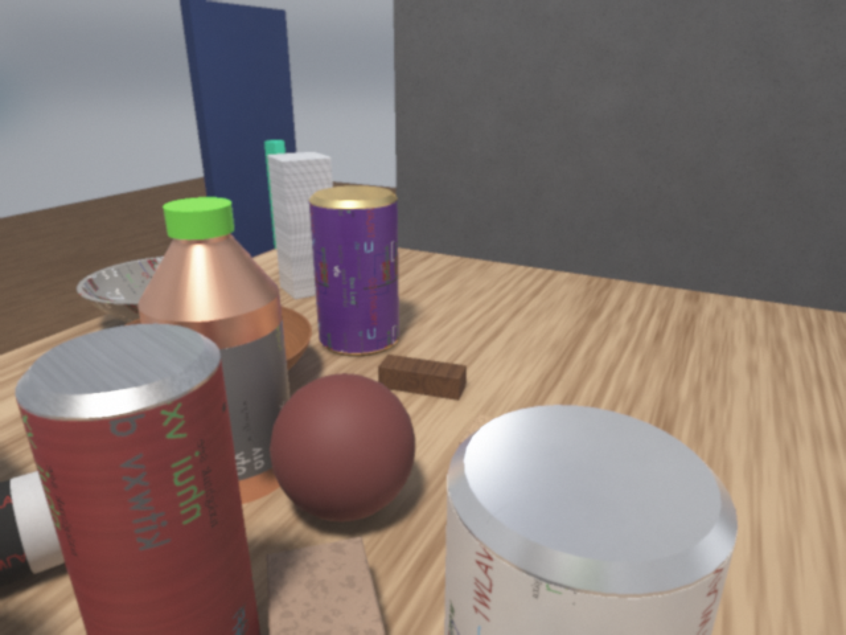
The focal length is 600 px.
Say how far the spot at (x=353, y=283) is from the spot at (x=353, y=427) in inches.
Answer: approx. 8 in
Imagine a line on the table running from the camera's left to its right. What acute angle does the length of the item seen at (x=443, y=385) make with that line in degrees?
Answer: approx. 17 degrees
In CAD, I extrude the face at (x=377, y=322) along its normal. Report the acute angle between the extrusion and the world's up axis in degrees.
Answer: approx. 90 degrees
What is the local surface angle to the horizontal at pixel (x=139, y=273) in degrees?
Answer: approx. 51 degrees
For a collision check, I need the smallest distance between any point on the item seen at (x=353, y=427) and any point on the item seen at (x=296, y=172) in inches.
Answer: approx. 11 in
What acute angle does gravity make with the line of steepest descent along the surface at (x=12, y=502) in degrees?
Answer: approx. 66 degrees
